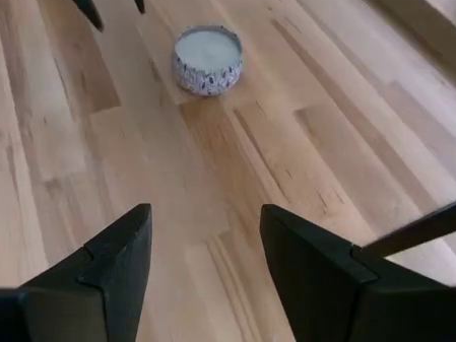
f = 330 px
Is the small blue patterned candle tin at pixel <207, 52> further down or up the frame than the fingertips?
up
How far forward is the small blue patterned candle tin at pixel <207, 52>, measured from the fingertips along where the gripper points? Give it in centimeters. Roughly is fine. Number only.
20
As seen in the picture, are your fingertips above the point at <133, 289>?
yes
